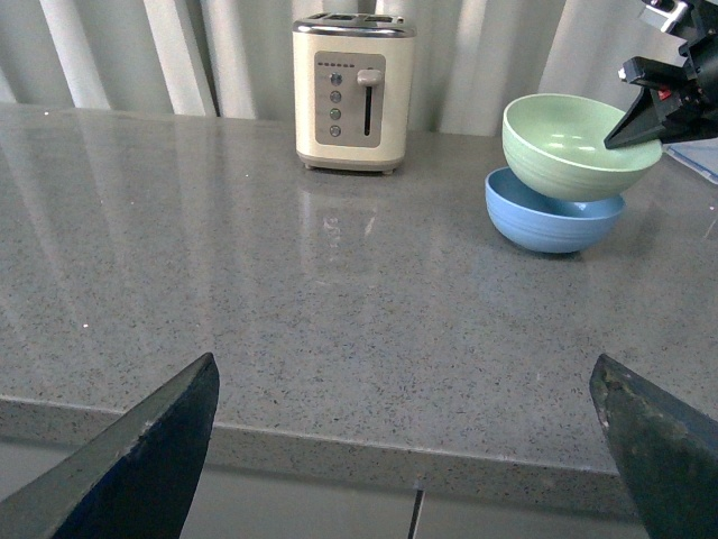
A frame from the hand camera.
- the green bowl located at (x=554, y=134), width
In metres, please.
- 0.129 m
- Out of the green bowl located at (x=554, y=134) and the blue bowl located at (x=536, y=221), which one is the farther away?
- the green bowl
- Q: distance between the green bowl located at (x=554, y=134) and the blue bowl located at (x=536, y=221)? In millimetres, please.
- 127 mm
